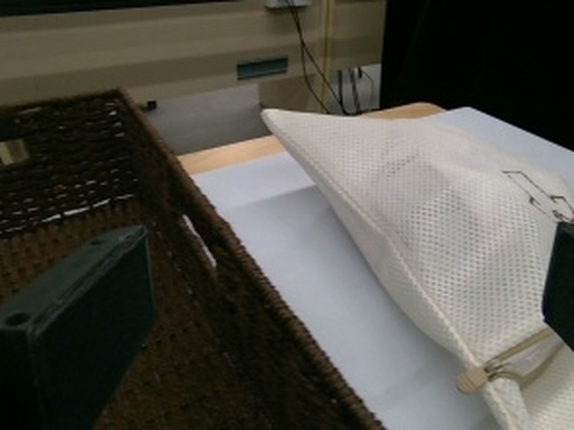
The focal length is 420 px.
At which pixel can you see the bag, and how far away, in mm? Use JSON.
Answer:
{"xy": [417, 195], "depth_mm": 306}

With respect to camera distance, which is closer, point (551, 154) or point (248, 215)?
point (248, 215)

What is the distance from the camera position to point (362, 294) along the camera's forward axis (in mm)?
340

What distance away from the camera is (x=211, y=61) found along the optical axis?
1479 mm

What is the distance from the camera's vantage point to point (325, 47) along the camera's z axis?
1.65 meters

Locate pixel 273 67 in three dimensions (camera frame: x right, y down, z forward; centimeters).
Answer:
(-5.0, -55.9, 159.9)

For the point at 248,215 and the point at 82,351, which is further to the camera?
the point at 248,215

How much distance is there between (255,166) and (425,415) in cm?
33.4

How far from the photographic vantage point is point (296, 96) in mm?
1881

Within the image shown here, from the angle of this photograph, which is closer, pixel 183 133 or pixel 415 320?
pixel 415 320

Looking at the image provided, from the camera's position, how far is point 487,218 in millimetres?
287

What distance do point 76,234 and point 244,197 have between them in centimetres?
16.3

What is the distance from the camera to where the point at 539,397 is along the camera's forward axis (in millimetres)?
265

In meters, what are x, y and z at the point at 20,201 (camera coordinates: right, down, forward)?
(-0.236, -0.012, 0.382)

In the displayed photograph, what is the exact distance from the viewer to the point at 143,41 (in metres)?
1.34

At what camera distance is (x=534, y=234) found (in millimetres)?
276

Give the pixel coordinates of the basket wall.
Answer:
[213, 265]

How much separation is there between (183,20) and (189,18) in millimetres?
20

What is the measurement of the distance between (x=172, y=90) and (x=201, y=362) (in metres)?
1.35
